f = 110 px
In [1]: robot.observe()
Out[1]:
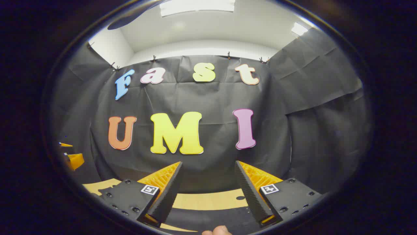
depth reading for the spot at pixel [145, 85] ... 66 centimetres
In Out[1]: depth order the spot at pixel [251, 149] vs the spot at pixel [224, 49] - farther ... the spot at pixel [224, 49]
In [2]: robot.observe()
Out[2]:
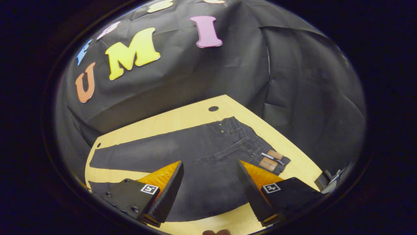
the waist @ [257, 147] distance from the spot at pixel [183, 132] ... 29 centimetres
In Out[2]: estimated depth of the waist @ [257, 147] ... 27 centimetres
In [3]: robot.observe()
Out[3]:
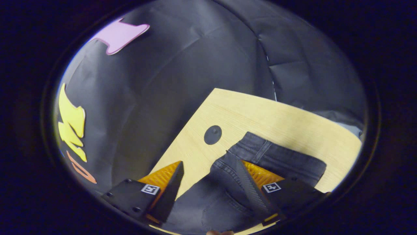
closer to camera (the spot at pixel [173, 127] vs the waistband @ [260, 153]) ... the waistband @ [260, 153]
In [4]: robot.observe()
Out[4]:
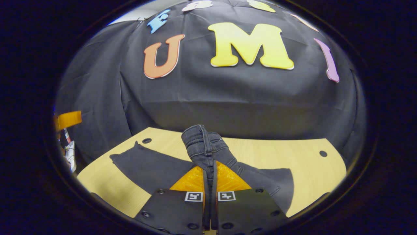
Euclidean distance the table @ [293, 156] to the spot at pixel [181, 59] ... 87 centimetres
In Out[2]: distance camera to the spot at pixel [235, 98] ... 74 centimetres
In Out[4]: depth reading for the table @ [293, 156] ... 36 centimetres
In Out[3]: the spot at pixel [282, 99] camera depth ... 62 centimetres
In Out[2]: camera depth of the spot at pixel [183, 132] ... 41 centimetres
